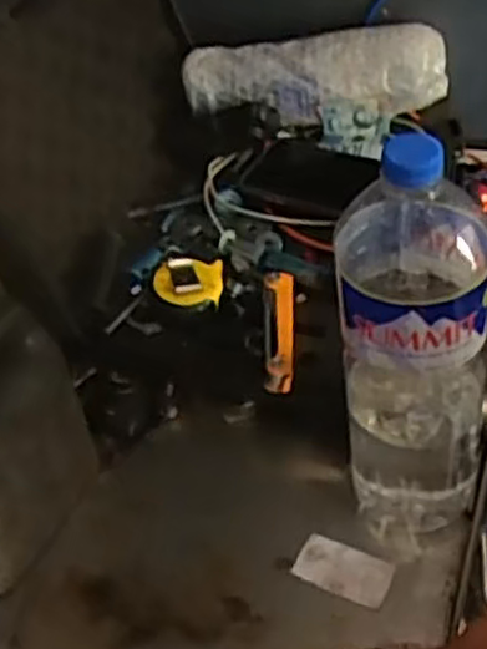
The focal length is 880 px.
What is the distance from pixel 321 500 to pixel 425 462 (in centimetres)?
10.0

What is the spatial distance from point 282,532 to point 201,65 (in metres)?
0.45

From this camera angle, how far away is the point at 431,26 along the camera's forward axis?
81.3cm

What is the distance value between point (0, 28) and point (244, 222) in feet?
0.83

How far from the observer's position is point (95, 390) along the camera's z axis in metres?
0.77

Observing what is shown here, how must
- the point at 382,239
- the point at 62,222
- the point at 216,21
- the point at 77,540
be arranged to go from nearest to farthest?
the point at 382,239 < the point at 77,540 < the point at 62,222 < the point at 216,21

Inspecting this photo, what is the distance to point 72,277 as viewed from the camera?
0.73m

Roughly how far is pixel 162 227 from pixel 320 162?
16.5 cm

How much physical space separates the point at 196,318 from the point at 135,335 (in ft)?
0.17

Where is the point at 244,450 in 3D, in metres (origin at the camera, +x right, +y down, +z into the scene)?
(0.001, 0.102, 0.714)

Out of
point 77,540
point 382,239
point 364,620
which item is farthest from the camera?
point 77,540

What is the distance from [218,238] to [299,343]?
14.6 centimetres

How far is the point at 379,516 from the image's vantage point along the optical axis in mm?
629

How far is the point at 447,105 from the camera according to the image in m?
0.89

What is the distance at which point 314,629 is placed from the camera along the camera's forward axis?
591 millimetres

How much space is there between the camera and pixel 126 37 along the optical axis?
2.660ft

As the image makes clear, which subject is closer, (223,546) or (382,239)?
(382,239)

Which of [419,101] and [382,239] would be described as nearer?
[382,239]

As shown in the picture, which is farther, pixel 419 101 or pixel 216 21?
pixel 216 21

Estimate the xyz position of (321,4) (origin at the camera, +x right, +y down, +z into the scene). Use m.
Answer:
(0.078, -0.319, 0.861)

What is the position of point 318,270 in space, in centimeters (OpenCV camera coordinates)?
(6.2, -4.4, 72.0)

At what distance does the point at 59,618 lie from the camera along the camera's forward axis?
625 millimetres

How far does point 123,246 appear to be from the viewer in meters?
0.77
